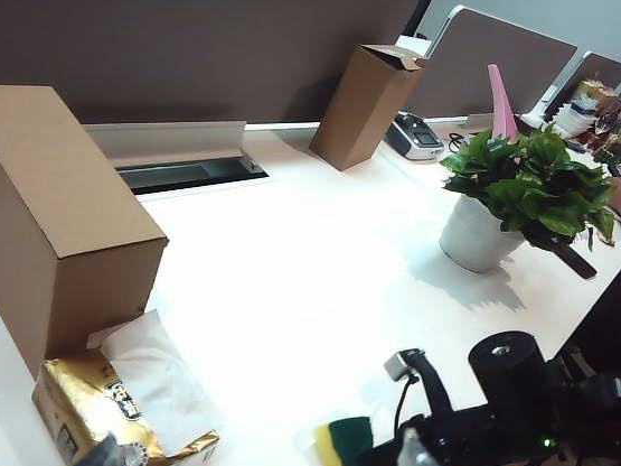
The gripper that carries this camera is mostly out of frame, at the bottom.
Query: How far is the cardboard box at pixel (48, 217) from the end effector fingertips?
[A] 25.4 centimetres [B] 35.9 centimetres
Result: B
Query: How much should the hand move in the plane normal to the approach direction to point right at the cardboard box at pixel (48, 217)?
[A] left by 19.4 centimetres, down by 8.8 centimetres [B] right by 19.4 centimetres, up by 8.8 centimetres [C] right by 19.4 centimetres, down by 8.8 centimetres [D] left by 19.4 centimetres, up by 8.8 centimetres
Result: A
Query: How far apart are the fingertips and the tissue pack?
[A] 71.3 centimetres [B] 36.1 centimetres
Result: B
